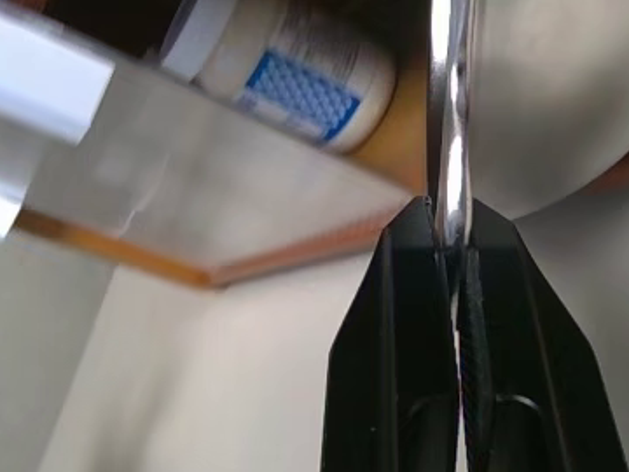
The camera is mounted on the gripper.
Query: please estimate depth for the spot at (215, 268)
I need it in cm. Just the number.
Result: 45.6
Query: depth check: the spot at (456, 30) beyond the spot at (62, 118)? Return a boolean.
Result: False
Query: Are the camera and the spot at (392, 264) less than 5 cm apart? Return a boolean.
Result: False
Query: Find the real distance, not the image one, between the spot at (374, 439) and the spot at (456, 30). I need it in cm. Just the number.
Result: 5.4
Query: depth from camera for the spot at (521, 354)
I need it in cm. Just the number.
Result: 7.4
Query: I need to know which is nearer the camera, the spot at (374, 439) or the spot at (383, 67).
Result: spot at (374, 439)
